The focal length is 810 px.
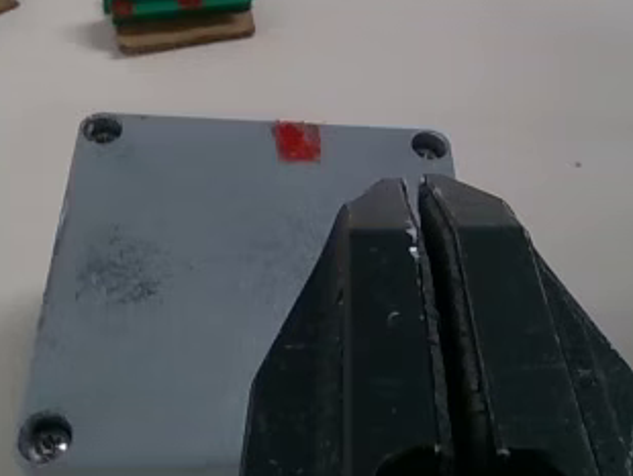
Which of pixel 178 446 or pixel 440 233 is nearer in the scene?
pixel 440 233

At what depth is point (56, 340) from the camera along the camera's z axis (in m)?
0.128

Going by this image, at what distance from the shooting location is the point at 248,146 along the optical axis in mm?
152

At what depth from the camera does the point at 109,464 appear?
0.395ft

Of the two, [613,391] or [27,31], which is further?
[27,31]

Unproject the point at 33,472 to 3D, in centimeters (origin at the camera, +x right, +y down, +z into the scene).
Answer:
(-4.1, 3.4, 12.1)

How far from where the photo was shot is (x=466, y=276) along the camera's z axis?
0.070 m

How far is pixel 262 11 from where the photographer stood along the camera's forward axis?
0.816 ft

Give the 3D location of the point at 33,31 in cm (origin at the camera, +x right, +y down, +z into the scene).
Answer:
(-8.4, -6.1, 23.5)

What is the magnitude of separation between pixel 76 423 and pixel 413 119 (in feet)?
0.456

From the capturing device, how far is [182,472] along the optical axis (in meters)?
0.123

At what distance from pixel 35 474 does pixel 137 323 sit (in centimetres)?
2.6

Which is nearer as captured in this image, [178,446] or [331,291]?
[331,291]

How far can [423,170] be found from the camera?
0.499 feet

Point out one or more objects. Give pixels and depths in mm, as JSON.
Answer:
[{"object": "lid", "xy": [219, 256], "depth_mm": 139}]

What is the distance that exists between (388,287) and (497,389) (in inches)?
0.52

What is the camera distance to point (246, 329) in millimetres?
132
